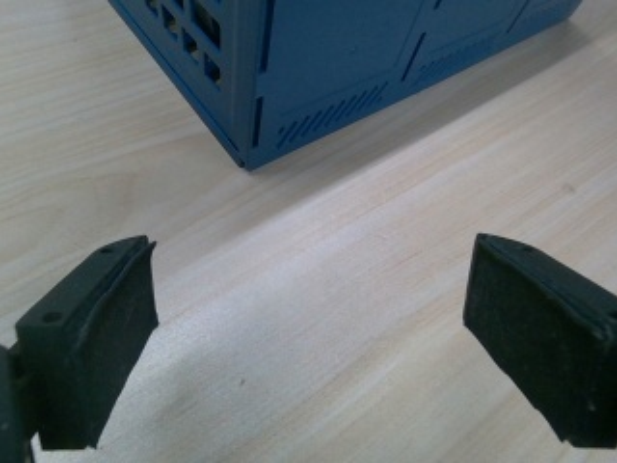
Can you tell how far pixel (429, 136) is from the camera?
8.2 inches
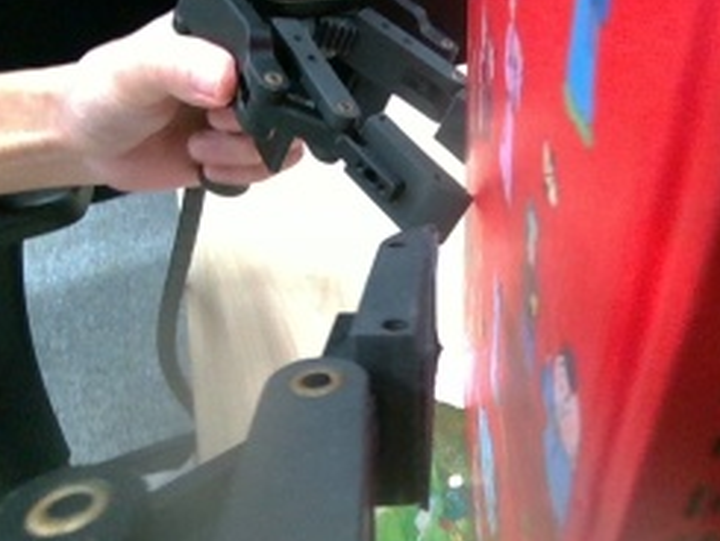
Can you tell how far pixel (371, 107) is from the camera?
9.9 inches
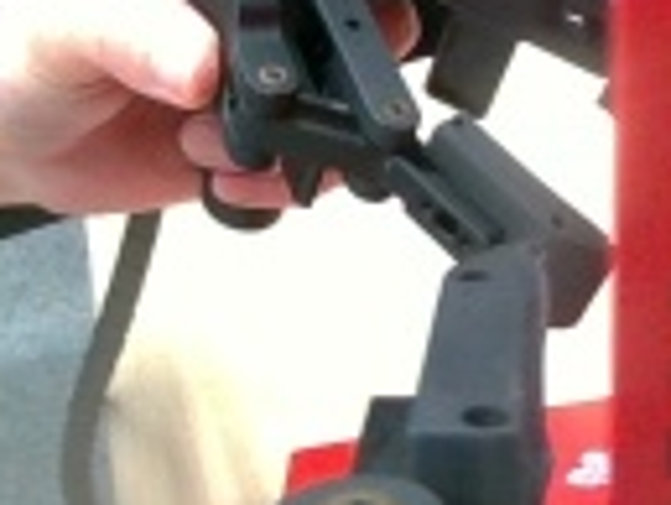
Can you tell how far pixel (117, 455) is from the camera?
15.6 inches
